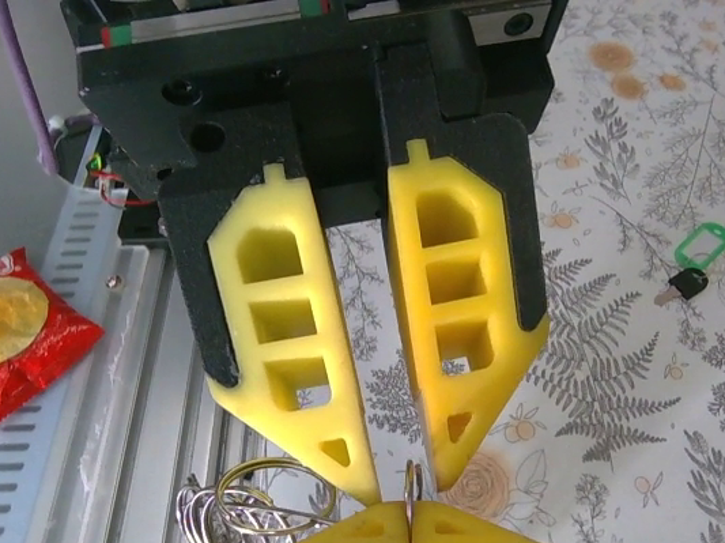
How far is the fingertip position from the key located at 690,279? Roughly is fine. 0.31 m
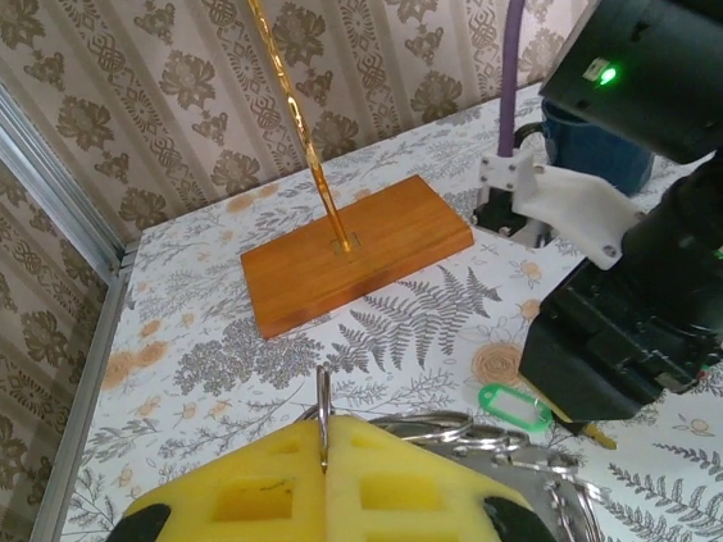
How far is the fingertip position from the dark blue mug located at 578,145? Roughly is fine. 0.40 m
